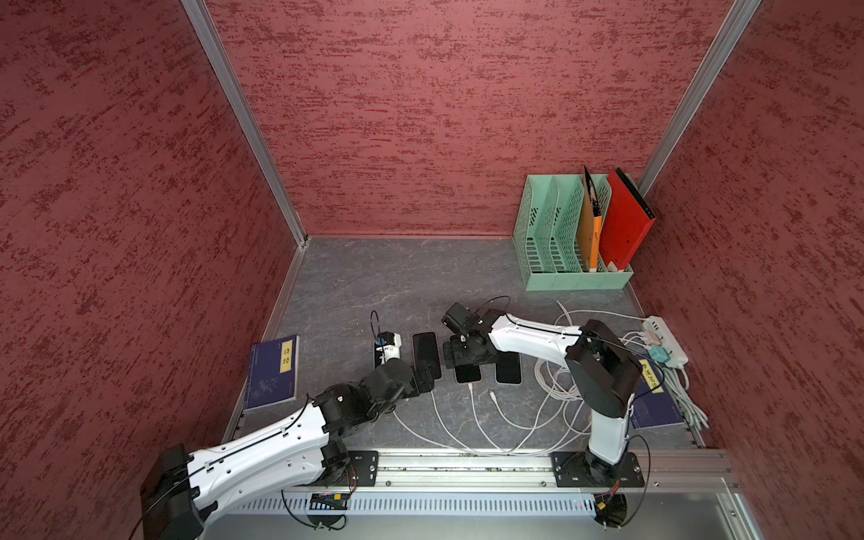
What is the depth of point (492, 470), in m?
0.77
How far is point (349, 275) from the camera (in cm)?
112.5
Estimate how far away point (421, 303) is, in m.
1.05
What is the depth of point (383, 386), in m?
0.57
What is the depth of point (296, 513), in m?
0.70
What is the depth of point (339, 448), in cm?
66.5
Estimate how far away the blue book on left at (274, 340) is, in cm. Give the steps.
Real size ≈ 13.6 cm
Endpoints: (251, 344), (298, 335)
Apparent size = √((298 - 251)² + (344 - 335)²) = 48 px
Focal length ≈ 330 px
Depth = focal length · real size / apparent size = 330 · 13.6 / 48 = 93.5 cm
